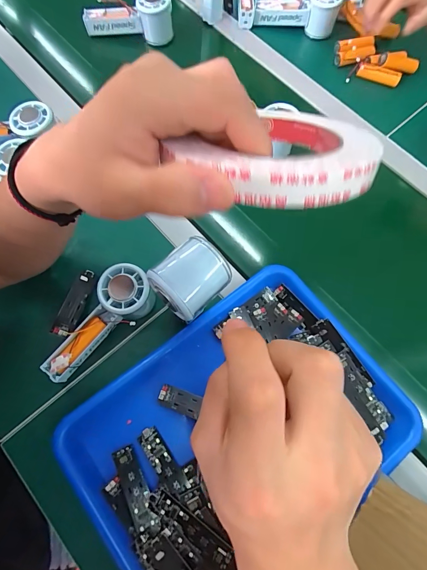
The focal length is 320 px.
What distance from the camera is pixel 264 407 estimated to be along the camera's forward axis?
0.12 m

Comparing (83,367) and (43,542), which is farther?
(43,542)

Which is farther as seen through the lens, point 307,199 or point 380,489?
point 380,489

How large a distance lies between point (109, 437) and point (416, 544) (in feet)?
0.92

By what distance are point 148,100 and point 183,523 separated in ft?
1.17

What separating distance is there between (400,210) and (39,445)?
1180 mm

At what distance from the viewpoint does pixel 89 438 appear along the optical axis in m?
0.33

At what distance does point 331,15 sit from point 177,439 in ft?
2.39

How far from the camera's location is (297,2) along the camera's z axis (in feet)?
1.88

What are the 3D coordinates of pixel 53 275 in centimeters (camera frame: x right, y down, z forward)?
(-21.0, -1.3, 41.0)

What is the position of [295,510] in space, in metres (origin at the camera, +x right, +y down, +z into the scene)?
(0.032, 0.088, 0.127)

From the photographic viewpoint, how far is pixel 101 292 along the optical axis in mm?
350

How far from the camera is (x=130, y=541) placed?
31.0 cm

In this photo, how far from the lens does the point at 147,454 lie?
341mm

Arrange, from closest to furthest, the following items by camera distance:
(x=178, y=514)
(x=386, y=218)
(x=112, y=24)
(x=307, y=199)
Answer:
(x=307, y=199) < (x=178, y=514) < (x=112, y=24) < (x=386, y=218)

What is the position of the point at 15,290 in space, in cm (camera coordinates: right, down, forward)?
(-24.5, 0.7, 38.5)

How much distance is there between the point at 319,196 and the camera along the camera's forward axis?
0.14 metres

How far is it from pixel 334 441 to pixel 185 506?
0.25 m

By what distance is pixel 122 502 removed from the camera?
0.32 meters

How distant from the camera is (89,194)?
0.16m

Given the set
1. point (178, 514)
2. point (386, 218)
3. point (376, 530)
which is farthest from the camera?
point (386, 218)

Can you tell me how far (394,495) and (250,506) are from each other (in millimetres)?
210

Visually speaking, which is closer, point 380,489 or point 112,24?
point 380,489
